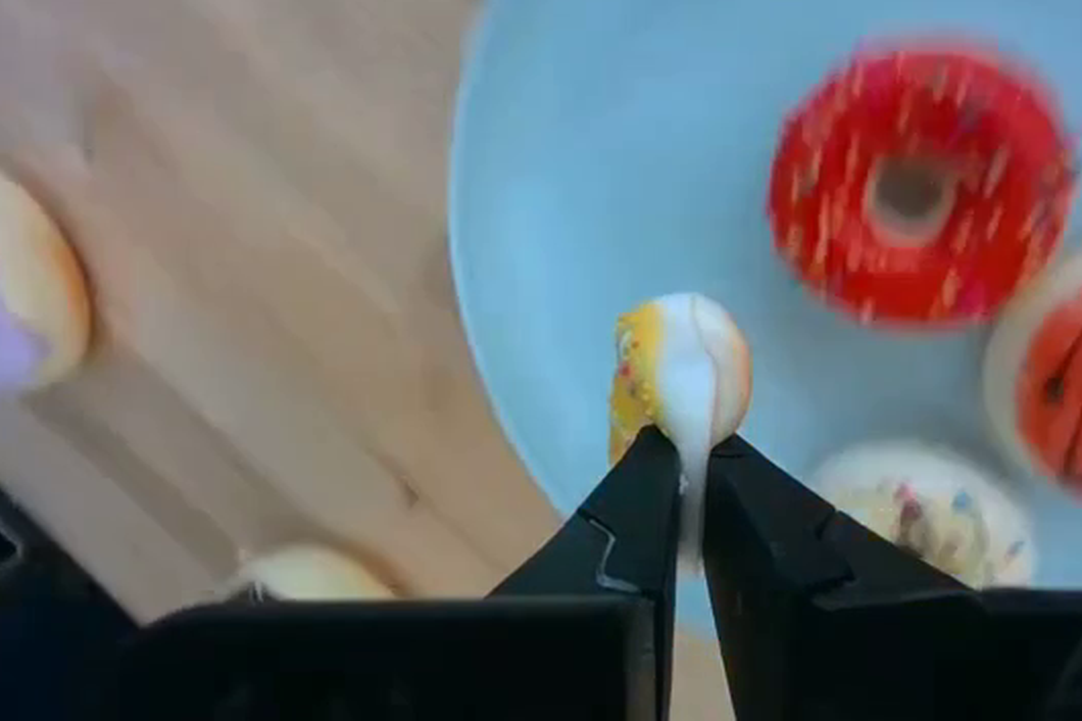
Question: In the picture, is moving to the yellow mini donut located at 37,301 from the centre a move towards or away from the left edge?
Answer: Towards

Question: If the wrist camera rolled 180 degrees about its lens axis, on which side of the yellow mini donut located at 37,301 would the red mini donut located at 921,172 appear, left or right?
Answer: Left

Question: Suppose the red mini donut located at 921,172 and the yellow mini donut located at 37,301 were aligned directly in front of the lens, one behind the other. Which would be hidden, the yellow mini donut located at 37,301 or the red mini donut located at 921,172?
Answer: The yellow mini donut

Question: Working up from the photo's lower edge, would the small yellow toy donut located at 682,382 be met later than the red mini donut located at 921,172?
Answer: No

